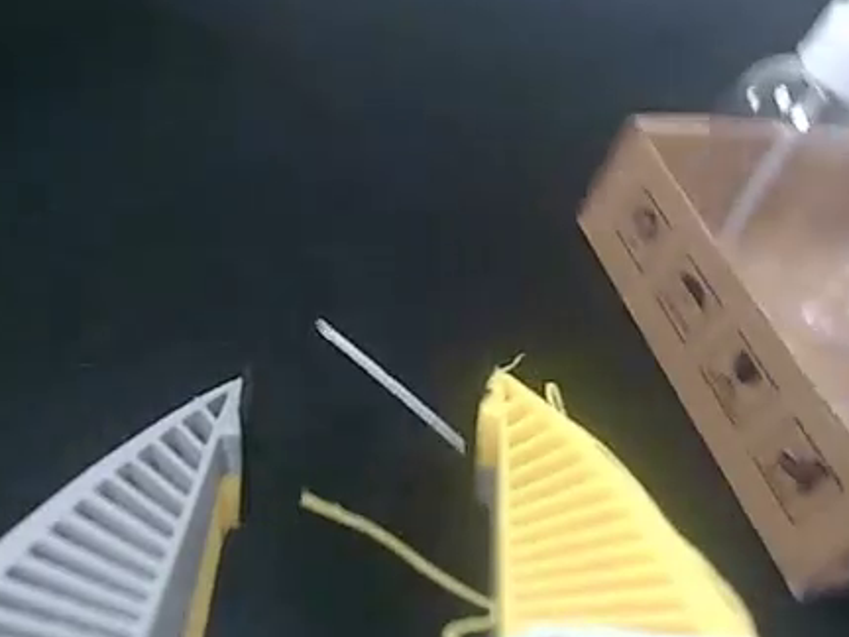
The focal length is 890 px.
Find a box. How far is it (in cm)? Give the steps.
Location: (716, 347)
Endpoints: (786, 175), (786, 579)
Size in the image = 579 - 175 = 404 px
Actual size ≈ 13.5 cm
Depth = focal length · actual size / size in the image = 890 · 13.5 / 404 = 29.7 cm
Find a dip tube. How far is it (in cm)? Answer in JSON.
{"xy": [396, 382], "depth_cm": 28.2}
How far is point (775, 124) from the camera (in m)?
0.29
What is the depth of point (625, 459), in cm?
28.3
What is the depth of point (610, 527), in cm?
9.6
